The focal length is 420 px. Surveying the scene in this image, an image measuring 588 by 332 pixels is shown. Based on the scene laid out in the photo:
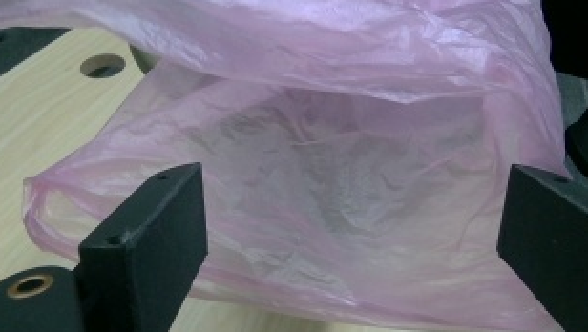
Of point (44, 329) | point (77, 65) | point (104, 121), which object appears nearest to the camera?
point (44, 329)

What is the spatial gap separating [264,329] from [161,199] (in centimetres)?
25.1

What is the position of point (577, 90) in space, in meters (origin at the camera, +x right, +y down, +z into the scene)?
(1.175, -0.313, 1.640)

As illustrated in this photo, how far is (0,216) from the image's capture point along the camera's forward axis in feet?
1.17

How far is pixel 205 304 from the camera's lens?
31.3 cm

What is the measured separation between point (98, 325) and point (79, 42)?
1.801ft

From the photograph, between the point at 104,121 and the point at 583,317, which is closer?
the point at 583,317

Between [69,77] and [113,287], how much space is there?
489 millimetres

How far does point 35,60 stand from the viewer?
1.644ft

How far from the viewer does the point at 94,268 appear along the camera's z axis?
67 mm

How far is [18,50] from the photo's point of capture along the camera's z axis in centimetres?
165.4

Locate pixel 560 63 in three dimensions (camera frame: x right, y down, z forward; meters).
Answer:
(0.918, -0.352, 1.366)

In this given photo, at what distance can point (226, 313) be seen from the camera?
1.015 ft

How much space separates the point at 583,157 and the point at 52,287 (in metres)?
0.54

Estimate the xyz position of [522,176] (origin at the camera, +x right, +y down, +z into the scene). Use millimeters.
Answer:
(50, 2, 88)

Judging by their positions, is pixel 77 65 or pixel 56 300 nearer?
pixel 56 300

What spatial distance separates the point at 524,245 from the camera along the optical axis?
3.46 inches

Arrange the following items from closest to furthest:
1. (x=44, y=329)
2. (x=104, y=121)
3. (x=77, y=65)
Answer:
(x=44, y=329), (x=104, y=121), (x=77, y=65)

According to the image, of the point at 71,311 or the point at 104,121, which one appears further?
the point at 104,121

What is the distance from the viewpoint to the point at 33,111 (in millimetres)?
442

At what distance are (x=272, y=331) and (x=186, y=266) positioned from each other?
23.9cm

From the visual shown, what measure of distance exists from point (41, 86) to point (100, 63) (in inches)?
2.69

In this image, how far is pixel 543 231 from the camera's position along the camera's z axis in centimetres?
8.2
